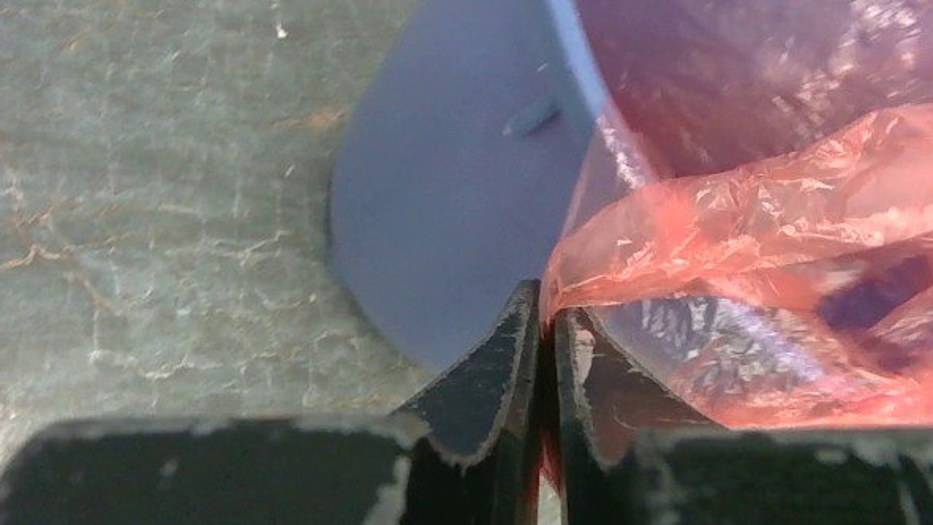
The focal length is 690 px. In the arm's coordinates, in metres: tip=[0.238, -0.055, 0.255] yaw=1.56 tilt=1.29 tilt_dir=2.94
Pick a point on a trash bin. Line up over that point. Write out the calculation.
Trash bin: at (459, 160)
Going straight down, the gripper lands at: (547, 296)
Error right in the picture ≈ 0.003 m
Error up in the picture ≈ 0.056 m
Picture right, in the arm's axes = (cos(yaw), sin(yaw)) = (cos(1.56), sin(1.56)) = (0.011, 1.000)
Picture up, in the arm's axes = (-sin(yaw), cos(yaw)) = (-1.000, 0.011)
Move = error right × picture right + error up × picture up = 0.003 × (0.011, 1.000) + 0.056 × (-1.000, 0.011) = (-0.056, 0.004) m
Goal = tip + move = (0.238, -0.055) + (-0.056, 0.004) = (0.182, -0.051) m
Distance to move = √((-0.056)² + 0.004²) = 0.056 m
Lined up already (within 0.02 m)? 0.056 ≥ 0.02, so no
